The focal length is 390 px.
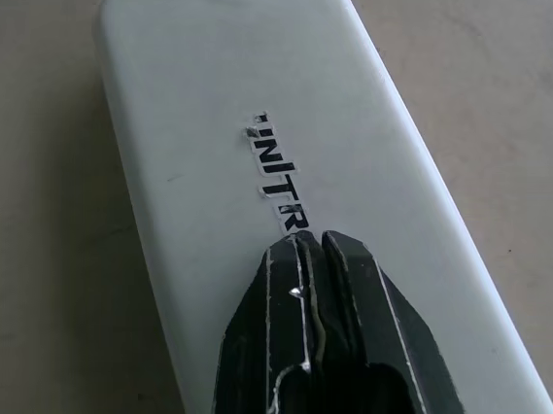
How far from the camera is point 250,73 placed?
10.9 centimetres

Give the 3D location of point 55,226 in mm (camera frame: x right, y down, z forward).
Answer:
(-72, 7, 124)

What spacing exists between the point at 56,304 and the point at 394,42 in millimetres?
143

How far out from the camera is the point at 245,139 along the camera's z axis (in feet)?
0.34

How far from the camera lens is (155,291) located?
0.307 ft

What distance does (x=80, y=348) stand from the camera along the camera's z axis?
113mm

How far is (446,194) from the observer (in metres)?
0.11

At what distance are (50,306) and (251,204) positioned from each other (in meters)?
0.07

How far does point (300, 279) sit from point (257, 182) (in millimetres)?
36

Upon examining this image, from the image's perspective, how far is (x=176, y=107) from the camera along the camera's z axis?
0.345ft

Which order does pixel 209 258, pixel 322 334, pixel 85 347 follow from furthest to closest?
pixel 85 347, pixel 209 258, pixel 322 334

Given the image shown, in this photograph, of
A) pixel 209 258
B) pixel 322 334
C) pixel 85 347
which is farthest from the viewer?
pixel 85 347

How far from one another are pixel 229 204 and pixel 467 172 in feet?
0.25

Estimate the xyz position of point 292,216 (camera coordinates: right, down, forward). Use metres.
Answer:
(0.004, 0.002, 0.097)

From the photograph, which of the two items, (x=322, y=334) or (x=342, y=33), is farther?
(x=342, y=33)

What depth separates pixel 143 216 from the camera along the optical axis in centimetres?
9.8

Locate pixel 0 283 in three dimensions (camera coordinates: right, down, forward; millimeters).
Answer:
(-89, 25, 122)

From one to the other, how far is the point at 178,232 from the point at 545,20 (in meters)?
0.15

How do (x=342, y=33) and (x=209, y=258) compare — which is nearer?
(x=209, y=258)

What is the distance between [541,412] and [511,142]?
8.0 centimetres

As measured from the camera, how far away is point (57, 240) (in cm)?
12.3

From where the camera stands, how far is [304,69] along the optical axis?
11.0cm

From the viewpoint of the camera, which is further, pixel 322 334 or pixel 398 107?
pixel 398 107
